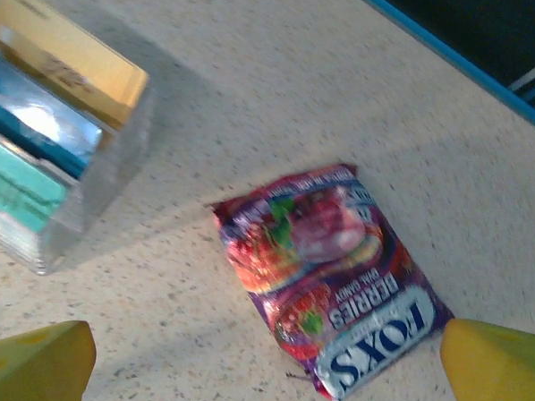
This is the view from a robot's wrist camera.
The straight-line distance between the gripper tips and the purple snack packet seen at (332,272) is one hundred twenty-seven millimetres.
